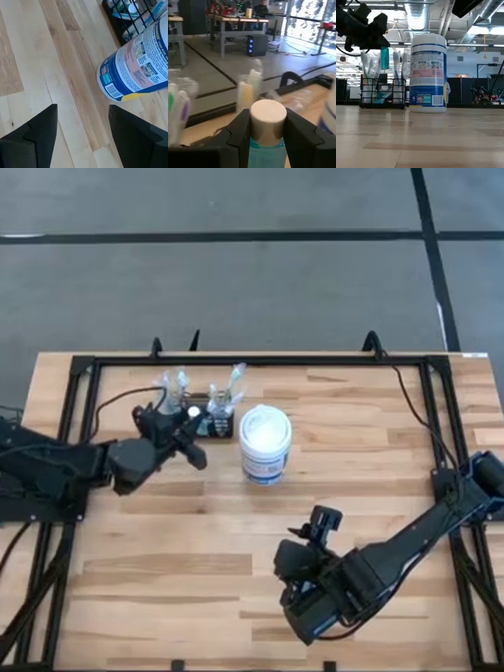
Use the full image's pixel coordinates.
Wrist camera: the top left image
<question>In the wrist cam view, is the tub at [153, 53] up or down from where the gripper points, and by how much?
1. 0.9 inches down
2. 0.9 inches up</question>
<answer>2. 0.9 inches up</answer>
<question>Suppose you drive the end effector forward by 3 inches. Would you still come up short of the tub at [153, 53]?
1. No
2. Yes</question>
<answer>2. Yes</answer>
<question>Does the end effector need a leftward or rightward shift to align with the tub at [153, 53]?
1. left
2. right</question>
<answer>2. right</answer>
